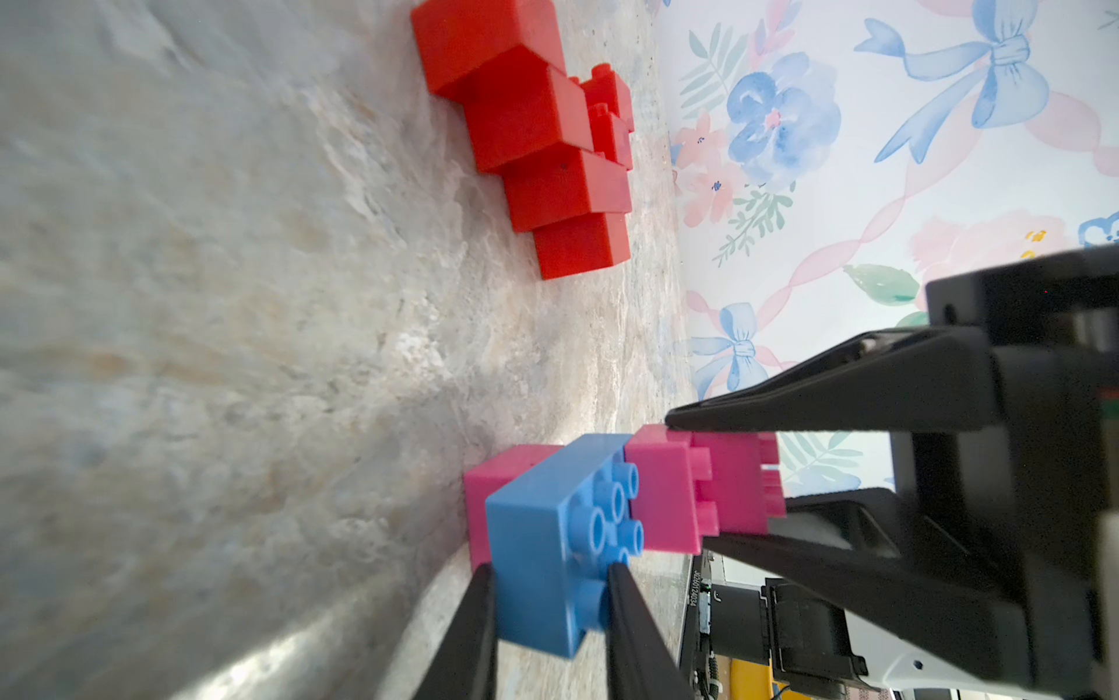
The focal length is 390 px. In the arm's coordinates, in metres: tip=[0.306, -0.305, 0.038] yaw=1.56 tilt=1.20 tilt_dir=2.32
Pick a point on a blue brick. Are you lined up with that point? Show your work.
Blue brick: pixel (545, 527)
Where the gripper would land if lowered straight down: (552, 578)
Error right in the image ≈ -0.016 m
Error up in the image ≈ 0.014 m
Image right, in the arm's axes = (cos(yaw), sin(yaw)) = (cos(1.56), sin(1.56)) = (0.011, 1.000)
Image up, in the arm's axes = (-sin(yaw), cos(yaw)) = (-1.000, 0.011)
Move = error right × image right + error up × image up = -0.016 × (0.011, 1.000) + 0.014 × (-1.000, 0.011) = (-0.014, -0.016) m
Target = tip + move = (0.306, -0.305) + (-0.014, -0.016) = (0.292, -0.321) m
Distance to move = √((-0.014)² + (-0.016)²) = 0.021 m
Lined up (within 0.02 m)? 0.021 ≥ 0.02, so no
